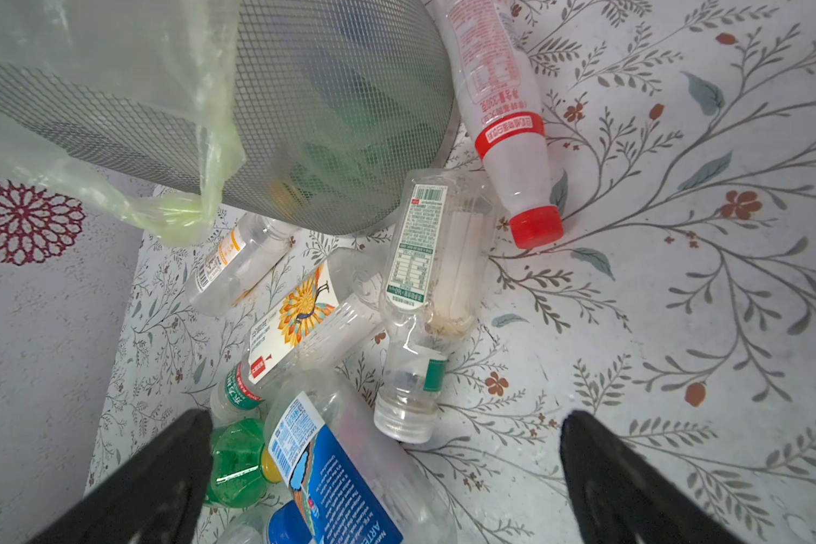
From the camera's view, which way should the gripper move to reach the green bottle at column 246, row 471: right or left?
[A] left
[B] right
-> [A] left
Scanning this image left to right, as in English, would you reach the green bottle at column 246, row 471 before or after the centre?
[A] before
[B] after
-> [A] before
